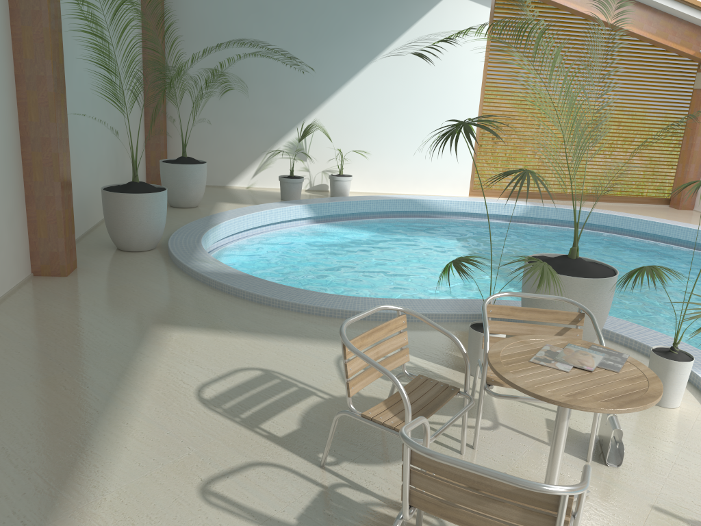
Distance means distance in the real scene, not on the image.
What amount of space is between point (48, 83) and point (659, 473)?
5.19 m

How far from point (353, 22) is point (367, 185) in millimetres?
2757

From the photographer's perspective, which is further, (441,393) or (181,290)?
(181,290)

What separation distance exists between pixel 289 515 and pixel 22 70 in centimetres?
431

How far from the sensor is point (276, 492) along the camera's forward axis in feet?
9.11

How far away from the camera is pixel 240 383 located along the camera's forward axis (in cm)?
375

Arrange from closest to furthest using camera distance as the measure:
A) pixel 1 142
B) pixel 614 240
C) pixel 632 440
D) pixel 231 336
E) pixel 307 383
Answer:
1. pixel 632 440
2. pixel 307 383
3. pixel 231 336
4. pixel 1 142
5. pixel 614 240

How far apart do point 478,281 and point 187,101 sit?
6034 millimetres

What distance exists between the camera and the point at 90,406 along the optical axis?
11.1 feet

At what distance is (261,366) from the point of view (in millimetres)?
3998

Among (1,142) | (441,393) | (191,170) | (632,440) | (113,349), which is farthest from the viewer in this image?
(191,170)

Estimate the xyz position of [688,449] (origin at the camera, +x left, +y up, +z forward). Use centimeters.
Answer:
(-186, -103, 335)

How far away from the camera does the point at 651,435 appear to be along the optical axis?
3464mm

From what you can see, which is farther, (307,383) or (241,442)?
(307,383)

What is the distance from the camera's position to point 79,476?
280 centimetres

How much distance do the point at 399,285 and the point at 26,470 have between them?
4.47m

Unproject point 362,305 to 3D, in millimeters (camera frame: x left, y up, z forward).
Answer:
(-99, -354, 5018)

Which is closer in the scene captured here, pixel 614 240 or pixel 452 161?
pixel 614 240

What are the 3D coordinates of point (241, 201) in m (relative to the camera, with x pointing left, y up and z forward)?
(1.69, 0.96, 9.48)

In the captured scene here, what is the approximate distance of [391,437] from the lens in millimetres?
3274

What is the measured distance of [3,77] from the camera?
4.79 meters

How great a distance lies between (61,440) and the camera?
3058mm

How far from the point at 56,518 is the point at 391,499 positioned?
1.43 metres
